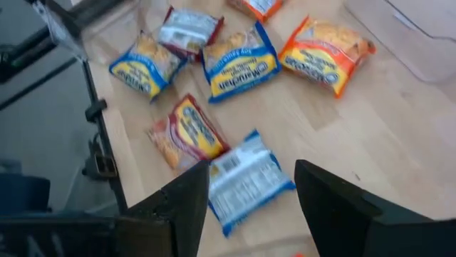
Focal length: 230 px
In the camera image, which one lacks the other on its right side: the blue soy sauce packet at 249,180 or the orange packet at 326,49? the orange packet
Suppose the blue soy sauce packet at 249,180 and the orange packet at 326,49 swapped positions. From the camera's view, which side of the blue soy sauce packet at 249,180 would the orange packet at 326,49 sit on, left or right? left
